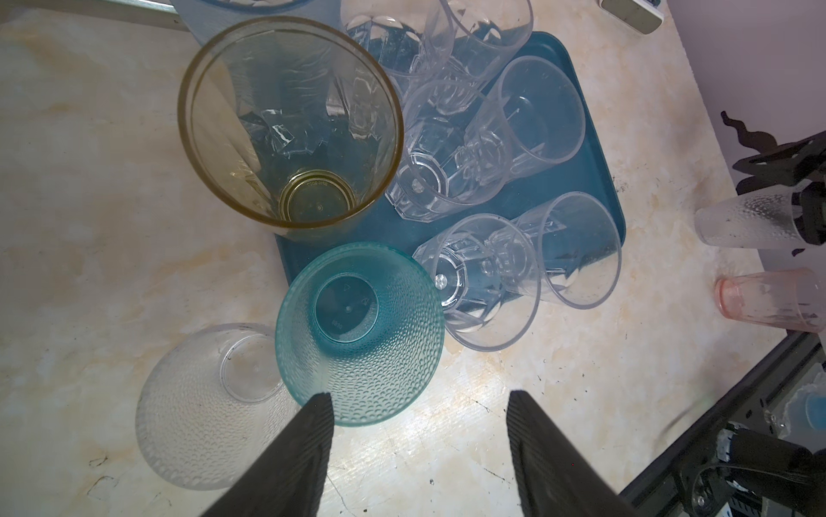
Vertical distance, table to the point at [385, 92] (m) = 0.142
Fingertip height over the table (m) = 0.159
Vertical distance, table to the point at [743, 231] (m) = 0.043
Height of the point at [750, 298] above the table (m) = 0.034
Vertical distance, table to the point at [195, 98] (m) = 0.138
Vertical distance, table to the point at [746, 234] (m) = 0.045
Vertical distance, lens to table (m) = 0.255
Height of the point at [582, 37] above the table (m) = 0.000
